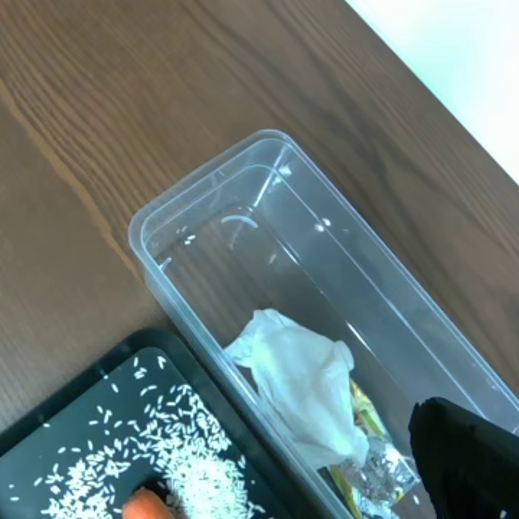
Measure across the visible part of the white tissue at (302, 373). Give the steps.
Physical size ≈ 12.9 cm
Edge pixels: (254, 311), (365, 454)
Size in the image = √((365 − 254)² + (454 − 311)²) = 181 px
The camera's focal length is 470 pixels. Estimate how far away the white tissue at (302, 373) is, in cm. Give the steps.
Distance from the camera = focal length × physical size / size in the image = 470 × 12.9 / 181 = 33.5 cm
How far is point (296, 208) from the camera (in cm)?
38.7
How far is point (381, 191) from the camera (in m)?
0.439
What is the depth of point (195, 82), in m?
0.444
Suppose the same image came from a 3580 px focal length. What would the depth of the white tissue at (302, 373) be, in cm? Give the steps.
Distance from the camera = focal length × physical size / size in the image = 3580 × 12.9 / 181 = 255.1 cm
